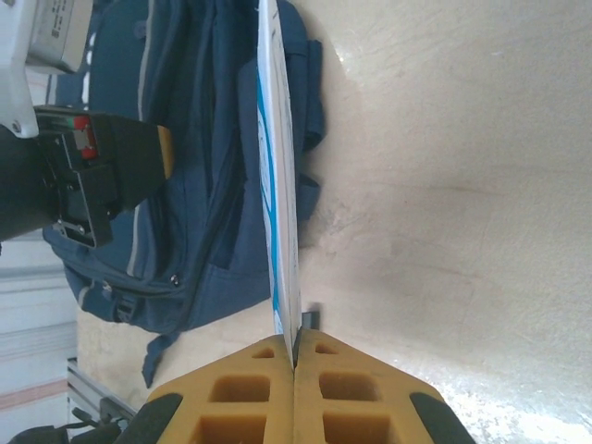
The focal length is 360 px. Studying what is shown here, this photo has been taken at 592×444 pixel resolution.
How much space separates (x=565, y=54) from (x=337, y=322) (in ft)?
0.622

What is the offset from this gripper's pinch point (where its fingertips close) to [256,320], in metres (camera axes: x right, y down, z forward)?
(-0.036, 0.049, 0.215)

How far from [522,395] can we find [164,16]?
302 millimetres

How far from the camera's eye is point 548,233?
160 mm

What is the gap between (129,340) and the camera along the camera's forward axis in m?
0.502

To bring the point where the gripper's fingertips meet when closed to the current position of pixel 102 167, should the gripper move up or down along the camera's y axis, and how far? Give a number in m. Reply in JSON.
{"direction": "up", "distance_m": 0.061}

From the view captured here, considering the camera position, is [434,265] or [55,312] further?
[55,312]

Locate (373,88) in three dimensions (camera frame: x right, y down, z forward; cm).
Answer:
(4.7, -8.3, 22.5)

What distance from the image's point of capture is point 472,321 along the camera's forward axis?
0.184m

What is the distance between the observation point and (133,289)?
31.5 centimetres

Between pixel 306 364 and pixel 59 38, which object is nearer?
pixel 306 364

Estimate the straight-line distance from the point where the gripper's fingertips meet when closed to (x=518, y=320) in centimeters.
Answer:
12.7

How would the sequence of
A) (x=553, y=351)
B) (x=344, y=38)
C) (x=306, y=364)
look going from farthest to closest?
(x=344, y=38)
(x=553, y=351)
(x=306, y=364)

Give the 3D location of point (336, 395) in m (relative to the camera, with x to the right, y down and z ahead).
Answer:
(0.008, 0.036, 0.074)

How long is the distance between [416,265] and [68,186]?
18.2cm

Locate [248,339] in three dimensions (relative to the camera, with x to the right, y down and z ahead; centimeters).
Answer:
(-4.3, 10.4, 31.7)

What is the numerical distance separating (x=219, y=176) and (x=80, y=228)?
8.5 cm

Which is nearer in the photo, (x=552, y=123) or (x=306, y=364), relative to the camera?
(x=306, y=364)

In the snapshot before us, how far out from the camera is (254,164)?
22.4cm

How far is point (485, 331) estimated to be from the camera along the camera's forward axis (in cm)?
17.9

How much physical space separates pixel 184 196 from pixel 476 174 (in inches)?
7.20

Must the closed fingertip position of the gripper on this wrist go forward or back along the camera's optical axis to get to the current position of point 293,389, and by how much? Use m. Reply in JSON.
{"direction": "back", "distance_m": 0.029}

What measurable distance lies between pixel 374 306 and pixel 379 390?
16.3 centimetres

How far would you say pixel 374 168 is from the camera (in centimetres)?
22.5

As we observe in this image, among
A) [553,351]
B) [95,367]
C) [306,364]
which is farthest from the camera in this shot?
[95,367]

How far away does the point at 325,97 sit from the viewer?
0.827ft

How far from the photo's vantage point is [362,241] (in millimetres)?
231
